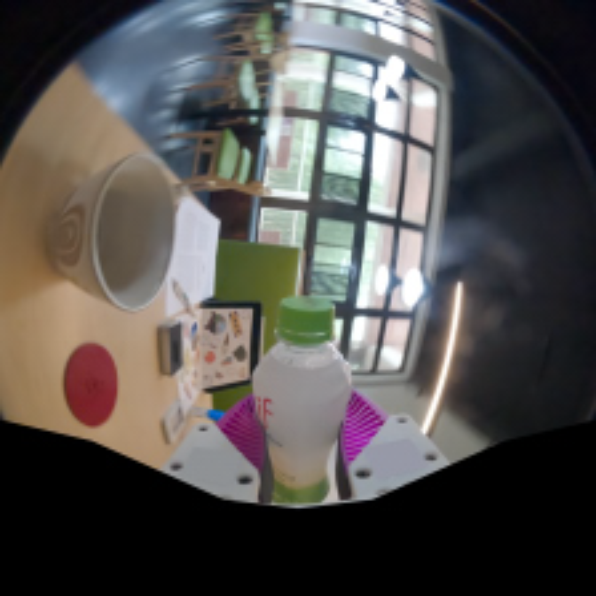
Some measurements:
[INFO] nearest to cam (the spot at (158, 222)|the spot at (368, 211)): spot at (158, 222)
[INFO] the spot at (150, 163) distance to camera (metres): 0.12
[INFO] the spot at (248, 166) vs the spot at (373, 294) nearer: spot at (248, 166)
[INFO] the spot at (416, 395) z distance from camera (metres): 2.63
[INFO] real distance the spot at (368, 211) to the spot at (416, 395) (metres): 2.53
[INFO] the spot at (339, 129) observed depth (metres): 2.46
